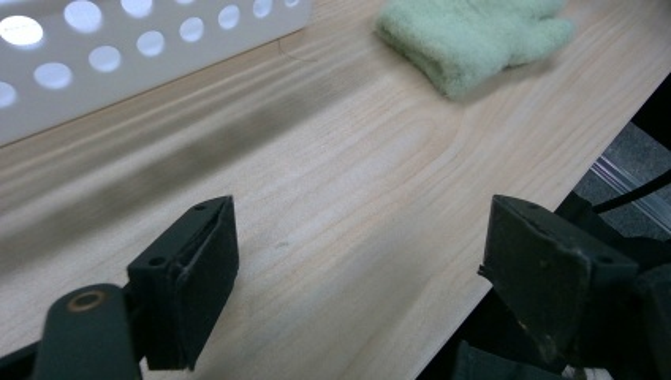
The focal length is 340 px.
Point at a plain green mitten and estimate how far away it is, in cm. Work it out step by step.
Pixel: (475, 37)
Opposite edges: (396, 49), (554, 49)
Apparent size = 554 - 396 = 158 px
Physical size ≈ 8.0 cm
Depth = focal length * physical size / apparent size = 340 * 8.0 / 158 = 17.2 cm
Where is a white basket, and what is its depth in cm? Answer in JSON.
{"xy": [119, 54], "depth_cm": 10.9}
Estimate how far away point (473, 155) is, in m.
0.146
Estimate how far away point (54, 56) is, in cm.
9.6
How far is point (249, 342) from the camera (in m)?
0.095
